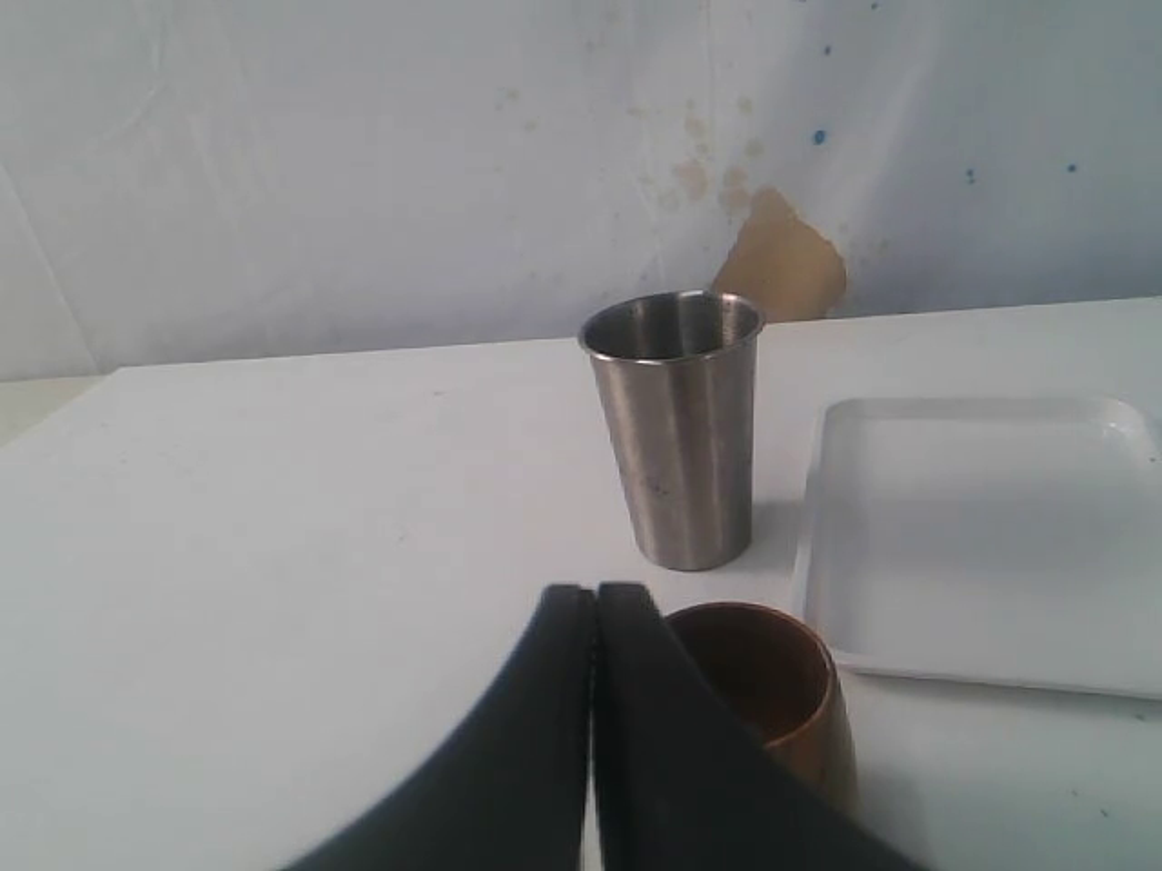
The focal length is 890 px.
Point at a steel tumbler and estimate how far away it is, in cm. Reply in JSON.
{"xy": [676, 427], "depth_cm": 38.2}
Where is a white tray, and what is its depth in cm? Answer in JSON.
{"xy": [990, 547], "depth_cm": 41.8}
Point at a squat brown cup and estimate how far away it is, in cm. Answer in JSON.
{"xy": [772, 677], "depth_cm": 29.1}
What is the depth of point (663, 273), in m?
0.768
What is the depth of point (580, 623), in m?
0.101
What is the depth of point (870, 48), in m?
0.665
